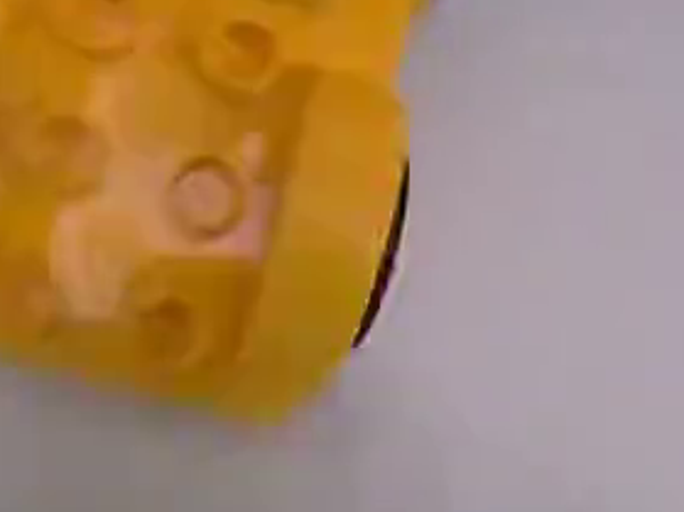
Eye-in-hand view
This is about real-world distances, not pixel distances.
**Q: distance between the spot at column 503, row 60 and the spot at column 300, row 216?**
approx. 0.054 metres

**Q: distance between the spot at column 383, row 192 and the spot at column 361, row 231?**
approx. 0.005 metres

**Q: distance between the spot at column 15, row 37 and the spot at column 513, row 197?**
approx. 0.069 metres

**How much distance separates the camera from the spot at column 513, row 197?**
approx. 0.135 metres

**Depth estimate for the spot at column 503, row 60, please.**
approx. 0.137 metres

**whats closer to the camera the spot at column 616, row 55 or the spot at column 300, row 216**
the spot at column 300, row 216

**Give the depth of the spot at column 361, row 231 relative to the camera.**
approx. 0.097 metres

